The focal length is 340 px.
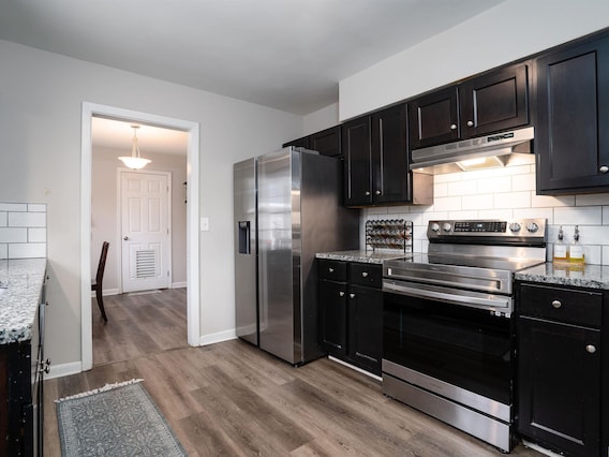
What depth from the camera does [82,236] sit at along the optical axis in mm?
2670

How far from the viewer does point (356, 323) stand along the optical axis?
8.63 ft

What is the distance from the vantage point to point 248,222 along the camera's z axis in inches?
128

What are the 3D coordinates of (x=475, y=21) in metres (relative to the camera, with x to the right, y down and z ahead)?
(1.11, -1.35, 2.28)

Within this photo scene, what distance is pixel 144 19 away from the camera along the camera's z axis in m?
2.22

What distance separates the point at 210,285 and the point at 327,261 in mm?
1273

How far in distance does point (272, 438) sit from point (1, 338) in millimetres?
1512

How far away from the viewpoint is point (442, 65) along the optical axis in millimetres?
2466

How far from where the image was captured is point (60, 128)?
2610mm

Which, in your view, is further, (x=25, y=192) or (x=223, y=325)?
(x=223, y=325)

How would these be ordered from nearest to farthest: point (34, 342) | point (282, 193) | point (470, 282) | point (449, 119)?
point (34, 342)
point (470, 282)
point (449, 119)
point (282, 193)

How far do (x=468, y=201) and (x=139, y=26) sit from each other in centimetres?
261

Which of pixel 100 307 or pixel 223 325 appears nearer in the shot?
pixel 223 325

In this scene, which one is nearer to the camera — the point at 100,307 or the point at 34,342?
the point at 34,342

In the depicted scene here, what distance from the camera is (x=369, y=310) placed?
8.34 ft

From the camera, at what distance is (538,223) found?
2.17 metres

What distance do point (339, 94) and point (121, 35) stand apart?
1886mm

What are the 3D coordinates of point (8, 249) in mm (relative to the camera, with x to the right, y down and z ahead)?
(-2128, 150, 2389)

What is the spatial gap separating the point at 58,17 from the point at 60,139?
86cm

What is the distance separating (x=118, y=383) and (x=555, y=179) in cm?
310

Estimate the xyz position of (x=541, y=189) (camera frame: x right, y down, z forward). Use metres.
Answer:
(1.33, -0.22, 1.97)

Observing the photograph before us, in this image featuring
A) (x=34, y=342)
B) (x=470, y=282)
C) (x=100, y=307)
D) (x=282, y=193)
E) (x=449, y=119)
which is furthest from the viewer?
(x=100, y=307)

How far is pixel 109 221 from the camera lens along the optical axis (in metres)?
5.60
